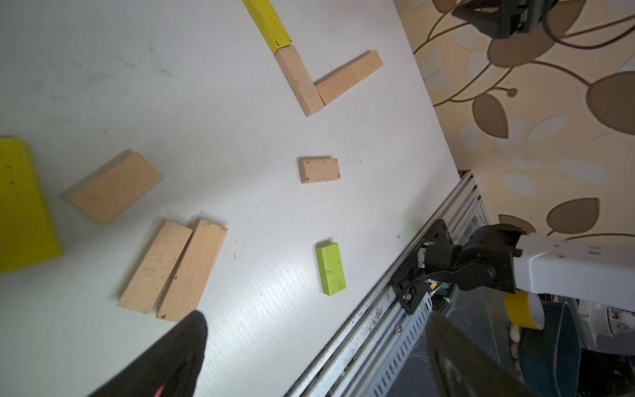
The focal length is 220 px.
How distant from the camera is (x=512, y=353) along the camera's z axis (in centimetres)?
55.5

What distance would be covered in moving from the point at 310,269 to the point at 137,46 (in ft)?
0.969

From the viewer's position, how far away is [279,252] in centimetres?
27.2

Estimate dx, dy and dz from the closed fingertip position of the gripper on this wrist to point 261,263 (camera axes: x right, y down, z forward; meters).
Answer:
(-0.064, 0.022, 0.164)

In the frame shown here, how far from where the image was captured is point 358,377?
0.995ft

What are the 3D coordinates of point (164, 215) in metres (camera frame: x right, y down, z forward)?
(-0.147, 0.016, 0.215)

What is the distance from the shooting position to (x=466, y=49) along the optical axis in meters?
0.482

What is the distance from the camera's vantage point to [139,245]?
20.2 cm

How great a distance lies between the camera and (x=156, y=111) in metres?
0.223

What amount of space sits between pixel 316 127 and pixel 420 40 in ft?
1.361

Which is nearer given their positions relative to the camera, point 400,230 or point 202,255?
point 202,255

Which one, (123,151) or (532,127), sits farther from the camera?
(532,127)

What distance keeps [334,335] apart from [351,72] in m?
0.377

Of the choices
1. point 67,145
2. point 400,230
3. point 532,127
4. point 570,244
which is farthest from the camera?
point 532,127

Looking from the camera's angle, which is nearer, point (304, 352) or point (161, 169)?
point (161, 169)

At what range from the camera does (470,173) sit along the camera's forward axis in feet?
1.894

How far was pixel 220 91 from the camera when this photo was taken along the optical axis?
0.260 metres

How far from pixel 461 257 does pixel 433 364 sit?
0.996 ft

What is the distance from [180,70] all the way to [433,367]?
31.2cm

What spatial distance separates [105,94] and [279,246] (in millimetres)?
220

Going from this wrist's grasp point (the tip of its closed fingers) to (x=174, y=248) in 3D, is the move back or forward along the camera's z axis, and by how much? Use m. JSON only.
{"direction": "forward", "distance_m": 0.109}

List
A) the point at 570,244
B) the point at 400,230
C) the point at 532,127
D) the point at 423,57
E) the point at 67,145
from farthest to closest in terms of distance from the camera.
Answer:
the point at 423,57, the point at 532,127, the point at 400,230, the point at 570,244, the point at 67,145

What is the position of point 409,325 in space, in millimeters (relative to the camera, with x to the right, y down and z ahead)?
(158, 202, 373)

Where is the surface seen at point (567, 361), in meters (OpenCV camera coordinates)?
(0.627, 0.383, 0.550)

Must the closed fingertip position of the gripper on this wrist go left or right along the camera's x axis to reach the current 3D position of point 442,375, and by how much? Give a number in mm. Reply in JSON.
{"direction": "right", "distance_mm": 47}

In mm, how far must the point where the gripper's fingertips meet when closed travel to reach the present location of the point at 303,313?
203

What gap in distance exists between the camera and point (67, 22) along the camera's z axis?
0.196 m
